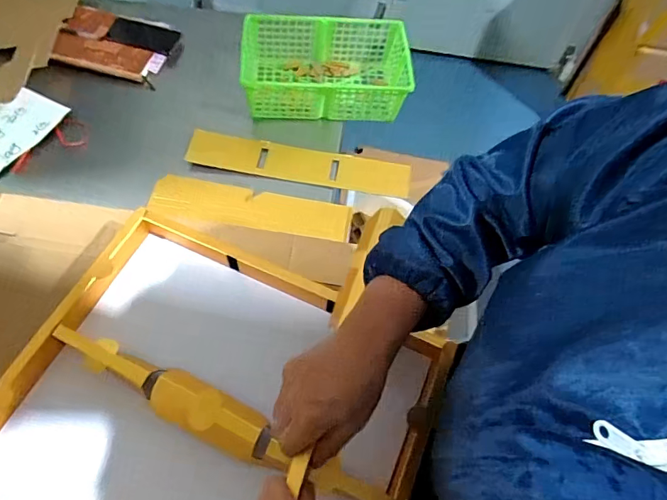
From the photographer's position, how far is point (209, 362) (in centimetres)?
58.2

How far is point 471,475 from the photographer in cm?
28.9

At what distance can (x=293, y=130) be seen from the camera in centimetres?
95.8

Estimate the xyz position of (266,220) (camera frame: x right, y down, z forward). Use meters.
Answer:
(-0.127, -0.055, 0.808)

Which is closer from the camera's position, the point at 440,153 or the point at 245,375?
the point at 245,375

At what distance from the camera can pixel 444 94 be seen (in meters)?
1.925

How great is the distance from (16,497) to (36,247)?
35.2cm

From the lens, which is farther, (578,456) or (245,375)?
(245,375)

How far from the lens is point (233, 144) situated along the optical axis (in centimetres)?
85.7

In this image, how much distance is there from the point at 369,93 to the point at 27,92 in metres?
0.696

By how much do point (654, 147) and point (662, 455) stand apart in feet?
0.600

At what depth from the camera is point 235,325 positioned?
57.1 cm

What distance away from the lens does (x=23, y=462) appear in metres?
0.447

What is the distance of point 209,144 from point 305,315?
1.493 ft

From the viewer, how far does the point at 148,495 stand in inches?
18.29

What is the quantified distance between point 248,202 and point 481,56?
167.0cm

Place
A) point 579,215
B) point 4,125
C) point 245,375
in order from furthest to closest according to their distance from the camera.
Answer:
point 4,125
point 245,375
point 579,215

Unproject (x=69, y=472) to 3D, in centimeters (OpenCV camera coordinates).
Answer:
(-29.3, 24.6, 45.0)

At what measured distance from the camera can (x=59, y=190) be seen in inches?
33.14

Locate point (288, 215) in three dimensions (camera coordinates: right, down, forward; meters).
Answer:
(-0.086, -0.064, 0.810)

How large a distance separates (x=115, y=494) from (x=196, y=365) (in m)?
0.178

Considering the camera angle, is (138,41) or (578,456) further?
(138,41)

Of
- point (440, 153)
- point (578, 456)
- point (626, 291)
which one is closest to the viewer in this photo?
point (578, 456)
